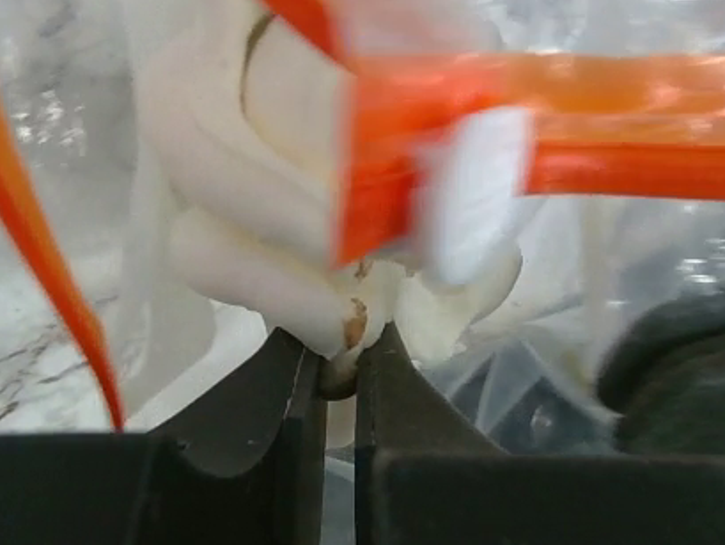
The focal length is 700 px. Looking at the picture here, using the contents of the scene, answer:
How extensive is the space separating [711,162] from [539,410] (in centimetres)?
41.9

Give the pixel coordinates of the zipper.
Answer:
[685, 148]

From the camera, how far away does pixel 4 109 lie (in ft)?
0.757

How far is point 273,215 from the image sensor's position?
0.119 metres

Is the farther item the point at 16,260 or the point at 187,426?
the point at 16,260

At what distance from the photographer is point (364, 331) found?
12.0 cm

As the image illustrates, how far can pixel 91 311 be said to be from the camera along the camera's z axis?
10.52 inches

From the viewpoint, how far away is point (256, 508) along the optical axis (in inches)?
1.80

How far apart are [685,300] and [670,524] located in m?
0.048

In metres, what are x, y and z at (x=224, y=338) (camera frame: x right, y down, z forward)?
(-0.061, 0.029, 0.309)

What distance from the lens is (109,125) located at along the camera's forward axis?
0.254 metres

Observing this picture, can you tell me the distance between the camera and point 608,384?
3.04 inches

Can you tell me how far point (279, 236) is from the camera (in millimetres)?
121

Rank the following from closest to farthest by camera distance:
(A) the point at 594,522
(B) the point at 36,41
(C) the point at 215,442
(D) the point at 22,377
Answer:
(A) the point at 594,522, (C) the point at 215,442, (B) the point at 36,41, (D) the point at 22,377

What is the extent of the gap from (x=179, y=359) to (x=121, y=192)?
7.6 cm

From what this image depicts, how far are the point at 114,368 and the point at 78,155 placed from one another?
86 millimetres

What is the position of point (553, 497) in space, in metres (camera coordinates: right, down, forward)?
(0.009, 0.011, 0.033)

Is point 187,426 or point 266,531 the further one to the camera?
point 187,426
